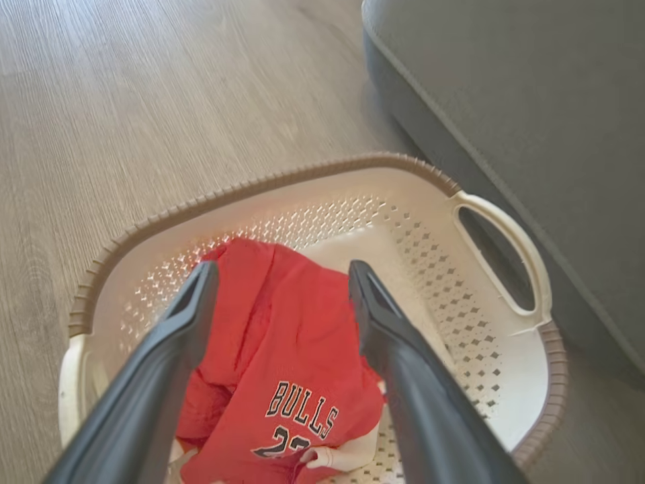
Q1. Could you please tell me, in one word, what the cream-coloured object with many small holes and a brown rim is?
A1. Basket

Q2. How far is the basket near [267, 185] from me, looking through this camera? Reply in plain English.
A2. The camera sees the basket near [267, 185] at a depth of 0.245 m.

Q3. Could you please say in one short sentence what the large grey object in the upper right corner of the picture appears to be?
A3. It appears to be a piece of upholstered furniture, such as a sofa.

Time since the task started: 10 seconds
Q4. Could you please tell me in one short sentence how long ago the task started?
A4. The task started 10 seconds ago.

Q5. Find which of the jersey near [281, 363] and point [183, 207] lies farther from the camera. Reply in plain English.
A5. Comparing the jersey near [281, 363] with point [183, 207], the object at greater depth is the jersey near [281, 363].

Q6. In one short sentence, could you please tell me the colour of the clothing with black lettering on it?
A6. The clothing is red.

